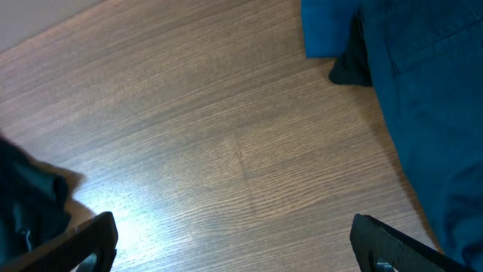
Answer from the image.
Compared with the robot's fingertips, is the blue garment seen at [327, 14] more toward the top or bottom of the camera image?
Top
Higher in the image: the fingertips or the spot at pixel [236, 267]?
The fingertips
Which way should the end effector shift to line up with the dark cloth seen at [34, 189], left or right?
Left
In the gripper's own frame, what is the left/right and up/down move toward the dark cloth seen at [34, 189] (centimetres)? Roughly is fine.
Left: 27 centimetres, down: 13 centimetres
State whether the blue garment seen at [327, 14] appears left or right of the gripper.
Right
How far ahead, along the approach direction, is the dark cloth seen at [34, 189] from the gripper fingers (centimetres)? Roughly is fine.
Roughly 19 centimetres
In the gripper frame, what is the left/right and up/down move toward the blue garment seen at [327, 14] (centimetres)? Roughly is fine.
Right: 10 centimetres, up: 8 centimetres
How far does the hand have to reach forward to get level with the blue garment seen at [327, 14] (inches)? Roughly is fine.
Roughly 9 inches
